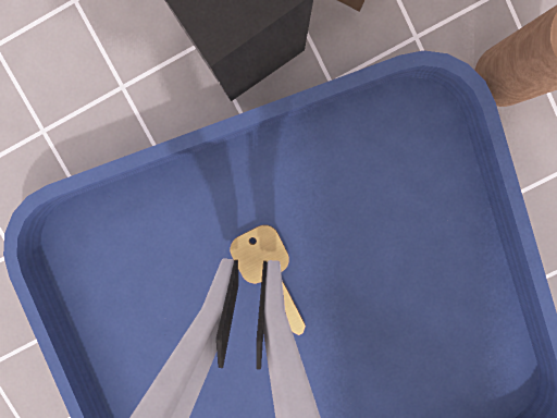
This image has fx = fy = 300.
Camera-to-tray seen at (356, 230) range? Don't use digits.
fifteen centimetres
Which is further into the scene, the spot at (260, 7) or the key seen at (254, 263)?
the key seen at (254, 263)
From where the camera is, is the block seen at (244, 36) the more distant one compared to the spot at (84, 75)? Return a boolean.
false
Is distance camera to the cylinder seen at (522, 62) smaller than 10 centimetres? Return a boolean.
false
